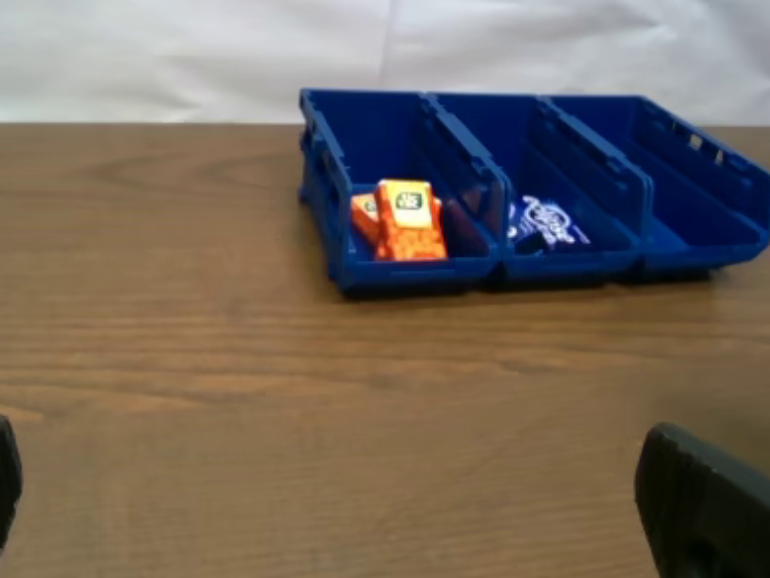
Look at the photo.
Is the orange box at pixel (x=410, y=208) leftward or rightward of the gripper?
right
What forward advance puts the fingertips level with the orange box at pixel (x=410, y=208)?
0.306 metres
